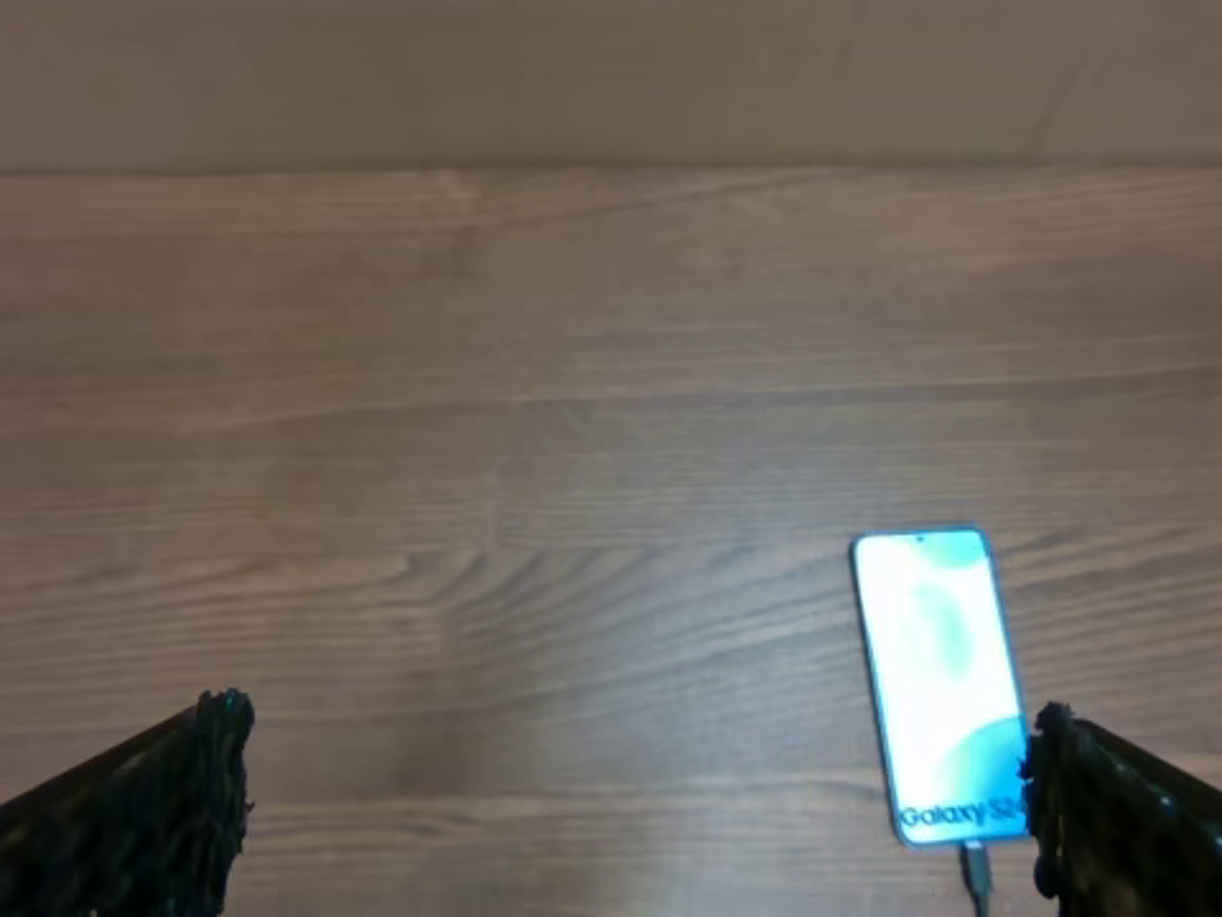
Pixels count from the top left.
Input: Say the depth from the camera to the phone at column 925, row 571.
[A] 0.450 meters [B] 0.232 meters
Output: A
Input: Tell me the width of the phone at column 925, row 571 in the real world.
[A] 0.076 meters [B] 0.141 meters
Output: A
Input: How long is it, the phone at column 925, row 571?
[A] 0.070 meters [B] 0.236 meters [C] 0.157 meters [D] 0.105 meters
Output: C
